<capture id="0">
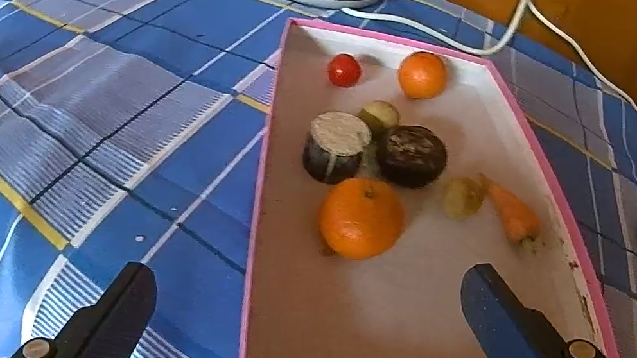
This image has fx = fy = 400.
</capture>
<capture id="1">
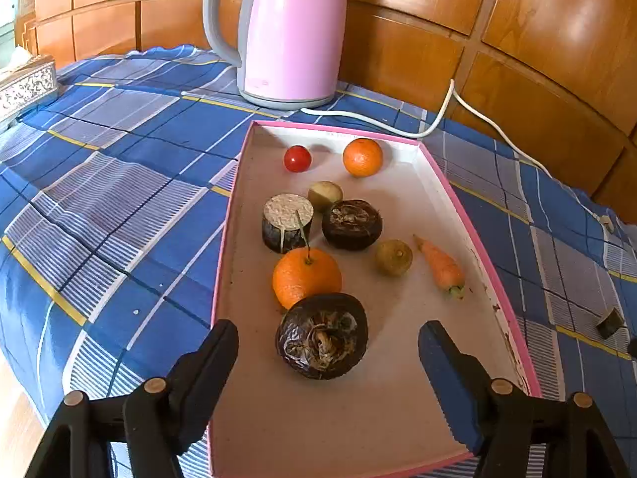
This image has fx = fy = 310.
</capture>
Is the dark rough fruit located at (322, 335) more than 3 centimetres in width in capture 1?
Yes.
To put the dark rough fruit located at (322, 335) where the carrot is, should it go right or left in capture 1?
right
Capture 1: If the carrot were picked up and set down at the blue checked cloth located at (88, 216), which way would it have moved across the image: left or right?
left
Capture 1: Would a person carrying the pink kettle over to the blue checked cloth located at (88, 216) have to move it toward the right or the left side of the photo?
left
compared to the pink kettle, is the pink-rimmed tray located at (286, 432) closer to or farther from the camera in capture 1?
closer
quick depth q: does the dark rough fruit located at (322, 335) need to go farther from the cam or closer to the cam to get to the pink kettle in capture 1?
farther
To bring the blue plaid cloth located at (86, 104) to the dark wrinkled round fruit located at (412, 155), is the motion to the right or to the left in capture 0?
right
